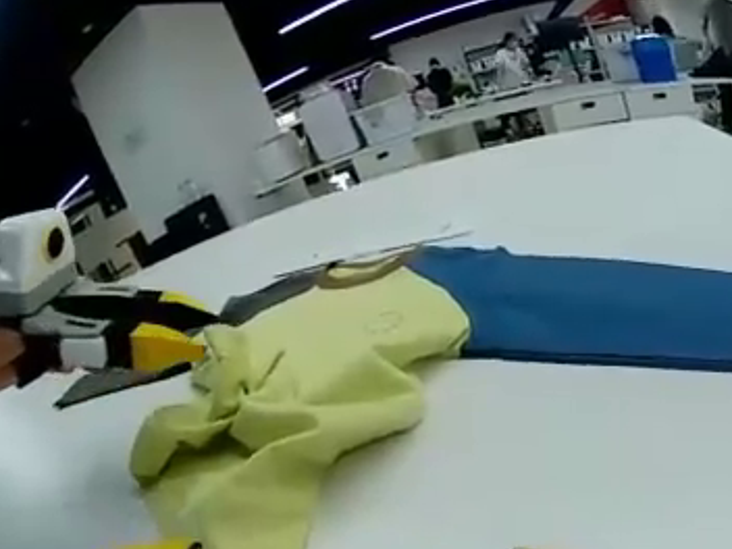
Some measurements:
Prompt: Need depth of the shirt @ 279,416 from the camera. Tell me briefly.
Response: Around 8.6 in.

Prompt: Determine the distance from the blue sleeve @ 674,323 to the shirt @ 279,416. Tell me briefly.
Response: I get 9.2 in.

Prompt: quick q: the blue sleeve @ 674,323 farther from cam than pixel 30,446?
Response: nope

